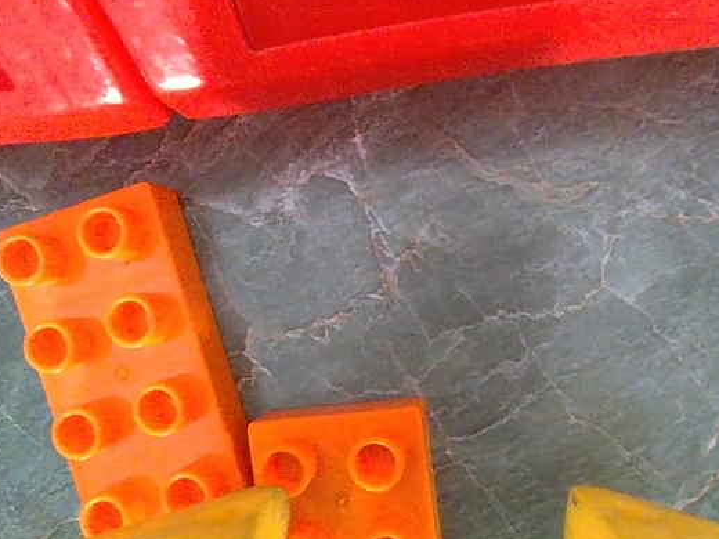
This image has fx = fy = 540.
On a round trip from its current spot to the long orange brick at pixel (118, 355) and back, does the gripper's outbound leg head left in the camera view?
yes
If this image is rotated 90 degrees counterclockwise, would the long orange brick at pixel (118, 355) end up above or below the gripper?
below
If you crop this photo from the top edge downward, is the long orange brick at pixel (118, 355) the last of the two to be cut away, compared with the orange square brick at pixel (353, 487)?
no
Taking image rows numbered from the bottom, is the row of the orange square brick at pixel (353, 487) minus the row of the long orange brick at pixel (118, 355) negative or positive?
negative
